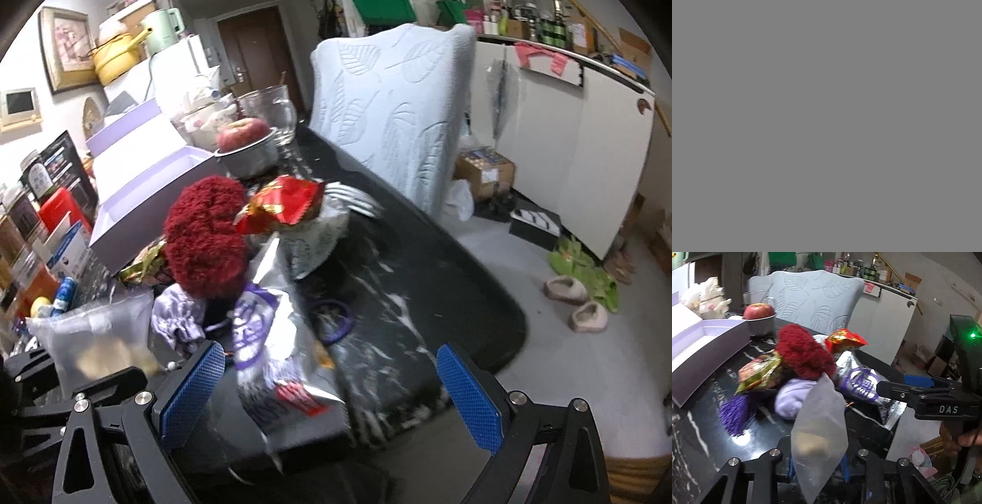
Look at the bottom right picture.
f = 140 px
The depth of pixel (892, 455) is 84.0 cm.
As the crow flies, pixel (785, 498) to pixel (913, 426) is 137.5 cm.
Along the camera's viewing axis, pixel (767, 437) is 13.3 cm out.
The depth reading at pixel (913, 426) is 108.8 cm.
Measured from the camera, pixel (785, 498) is 8.7 cm away.
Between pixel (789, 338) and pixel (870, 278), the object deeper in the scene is pixel (870, 278).
